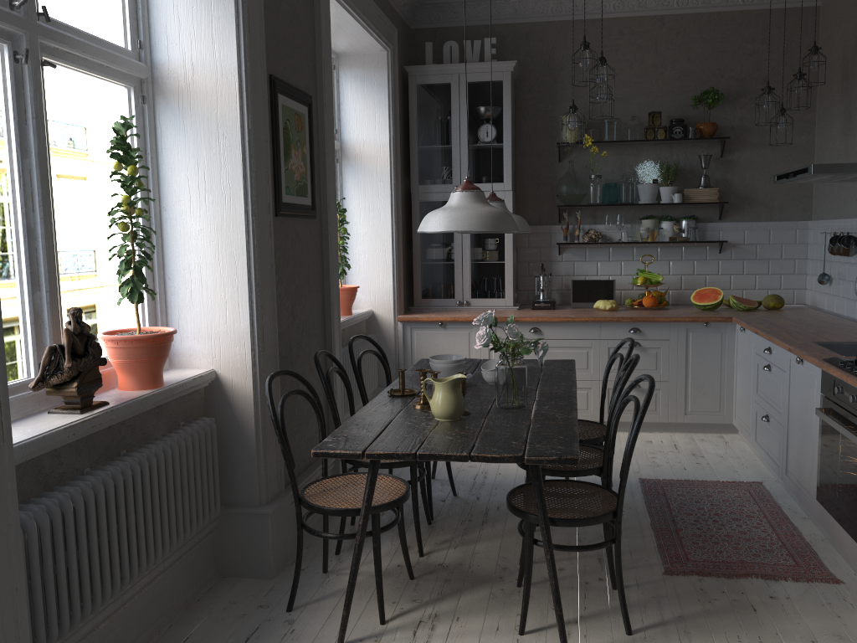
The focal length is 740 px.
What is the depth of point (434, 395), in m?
3.007
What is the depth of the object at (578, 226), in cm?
599.8
